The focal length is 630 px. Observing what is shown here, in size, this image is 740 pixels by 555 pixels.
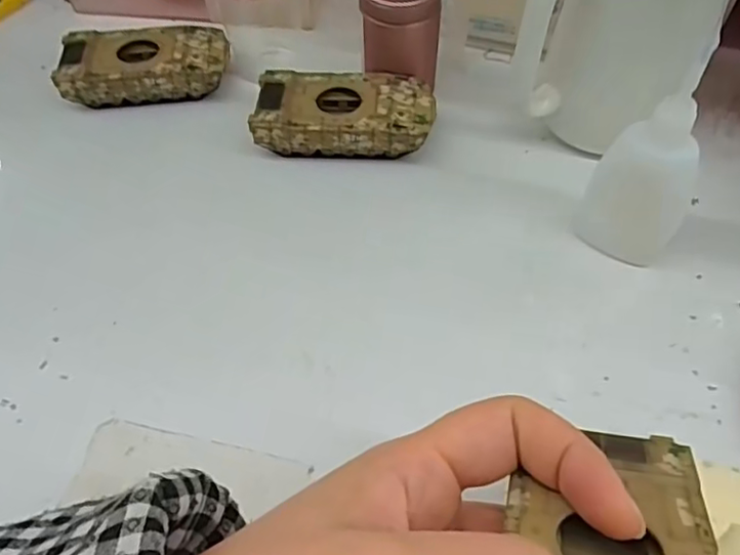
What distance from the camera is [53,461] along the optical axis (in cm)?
24.8

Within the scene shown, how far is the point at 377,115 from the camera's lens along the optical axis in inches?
13.07

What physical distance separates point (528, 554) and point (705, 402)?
17.9 centimetres

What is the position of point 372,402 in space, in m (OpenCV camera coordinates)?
(0.001, 0.052, 0.261)

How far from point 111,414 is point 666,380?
23.4 centimetres

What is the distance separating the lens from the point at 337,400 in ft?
0.857

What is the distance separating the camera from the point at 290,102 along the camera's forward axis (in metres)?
0.339

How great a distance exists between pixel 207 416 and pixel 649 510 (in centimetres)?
17.1

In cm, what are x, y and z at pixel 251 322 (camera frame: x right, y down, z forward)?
(-5.4, 2.0, 28.7)

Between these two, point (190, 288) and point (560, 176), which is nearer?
point (190, 288)

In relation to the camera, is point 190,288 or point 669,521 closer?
point 669,521

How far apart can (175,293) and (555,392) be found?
178 mm

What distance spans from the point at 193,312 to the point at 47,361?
0.065 m

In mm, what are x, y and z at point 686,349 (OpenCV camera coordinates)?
(138, 32, 274)

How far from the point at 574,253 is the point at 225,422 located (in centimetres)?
18.0

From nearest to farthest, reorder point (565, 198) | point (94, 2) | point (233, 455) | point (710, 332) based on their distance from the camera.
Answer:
point (233, 455) < point (710, 332) < point (565, 198) < point (94, 2)

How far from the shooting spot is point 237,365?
0.898 ft

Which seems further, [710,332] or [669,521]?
[710,332]

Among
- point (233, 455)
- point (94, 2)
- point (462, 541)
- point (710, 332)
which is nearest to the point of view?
point (462, 541)

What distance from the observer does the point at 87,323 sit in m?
0.285

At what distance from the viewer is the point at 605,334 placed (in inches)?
10.96

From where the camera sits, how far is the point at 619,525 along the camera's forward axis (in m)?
0.149

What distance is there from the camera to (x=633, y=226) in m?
0.285
